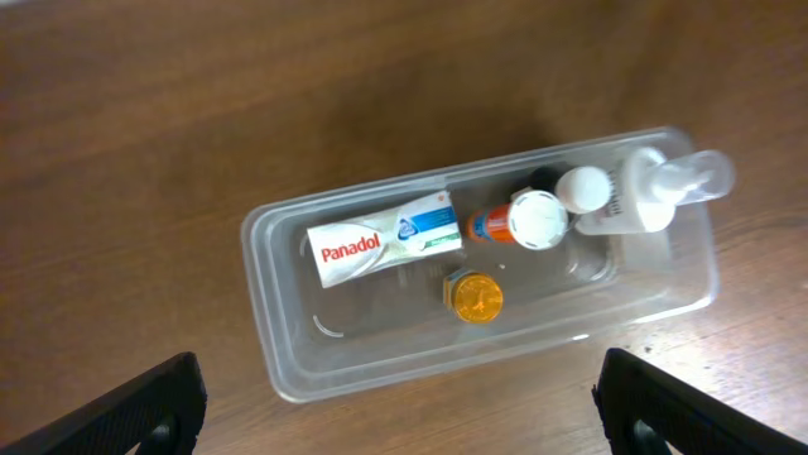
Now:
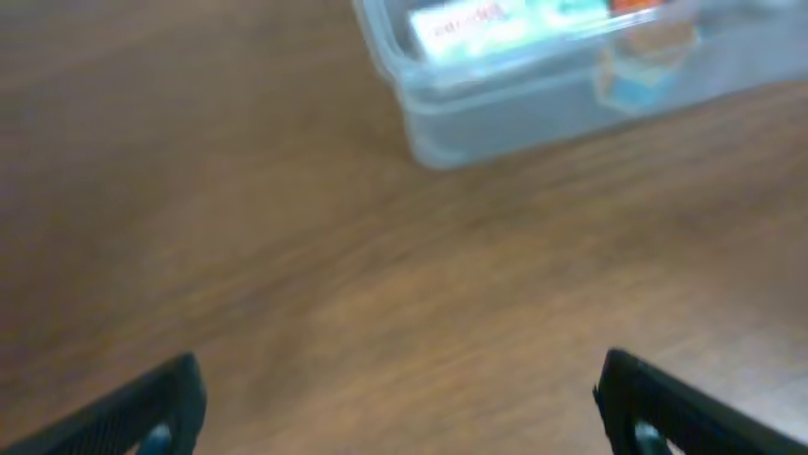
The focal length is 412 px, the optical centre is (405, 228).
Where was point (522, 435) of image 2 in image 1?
out of view
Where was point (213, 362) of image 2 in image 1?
out of view
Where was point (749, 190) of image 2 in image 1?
[510, 371]
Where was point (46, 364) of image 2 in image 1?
out of view
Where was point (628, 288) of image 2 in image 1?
[423, 434]
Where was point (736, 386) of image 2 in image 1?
out of view
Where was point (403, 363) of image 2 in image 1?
out of view
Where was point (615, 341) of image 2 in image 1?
out of view
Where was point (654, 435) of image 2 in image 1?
on the gripper
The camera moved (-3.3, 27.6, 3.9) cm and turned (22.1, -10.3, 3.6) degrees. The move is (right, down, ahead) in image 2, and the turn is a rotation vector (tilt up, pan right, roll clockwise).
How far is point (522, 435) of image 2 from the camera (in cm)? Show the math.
Match in image 1: out of view, so can't triangulate
Depth by eye ≈ 20.3 cm
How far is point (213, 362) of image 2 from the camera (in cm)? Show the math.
Match in image 1: out of view, so can't triangulate
Depth by eye ≈ 23.6 cm
